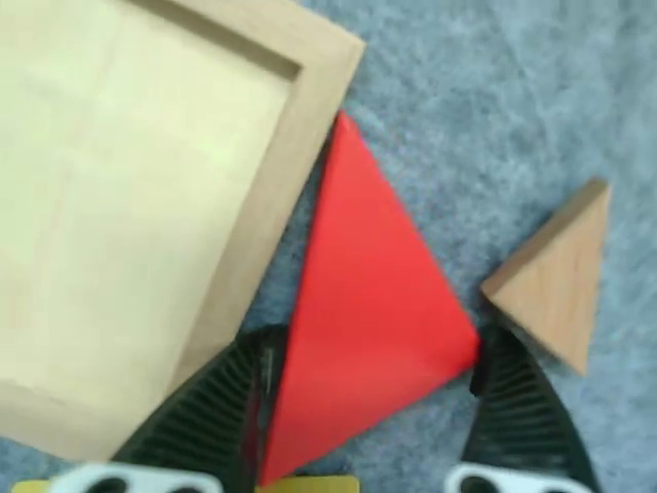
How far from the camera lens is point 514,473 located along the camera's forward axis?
0.075m

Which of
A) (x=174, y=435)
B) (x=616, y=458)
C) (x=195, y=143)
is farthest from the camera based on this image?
(x=616, y=458)

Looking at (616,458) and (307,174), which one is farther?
(616,458)

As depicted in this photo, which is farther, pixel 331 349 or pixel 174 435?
pixel 331 349

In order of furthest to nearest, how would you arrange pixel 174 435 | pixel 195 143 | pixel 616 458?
pixel 616 458
pixel 195 143
pixel 174 435

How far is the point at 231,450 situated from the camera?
80 mm

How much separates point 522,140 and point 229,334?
8.1cm

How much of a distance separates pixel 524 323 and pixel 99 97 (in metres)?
0.104

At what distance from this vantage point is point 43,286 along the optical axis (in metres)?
0.114

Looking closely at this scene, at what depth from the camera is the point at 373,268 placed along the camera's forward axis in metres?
0.102

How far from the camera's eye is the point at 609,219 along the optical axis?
0.109 metres

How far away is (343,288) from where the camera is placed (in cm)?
10.2

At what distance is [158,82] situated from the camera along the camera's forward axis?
9.7cm

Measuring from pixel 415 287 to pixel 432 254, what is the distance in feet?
0.041

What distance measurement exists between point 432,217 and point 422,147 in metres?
0.017

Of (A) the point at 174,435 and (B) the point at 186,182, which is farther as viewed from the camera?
(B) the point at 186,182

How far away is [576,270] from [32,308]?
5.15 inches

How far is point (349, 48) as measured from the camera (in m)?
0.089

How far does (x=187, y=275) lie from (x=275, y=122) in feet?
0.142

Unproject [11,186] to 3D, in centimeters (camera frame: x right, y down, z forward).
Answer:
(-7.5, -1.4, 10.6)

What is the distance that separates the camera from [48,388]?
12.0cm

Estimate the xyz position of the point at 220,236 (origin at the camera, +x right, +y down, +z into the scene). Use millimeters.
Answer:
(-28, -2, 109)

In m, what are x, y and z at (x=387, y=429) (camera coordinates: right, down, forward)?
(0.013, 0.051, 0.130)
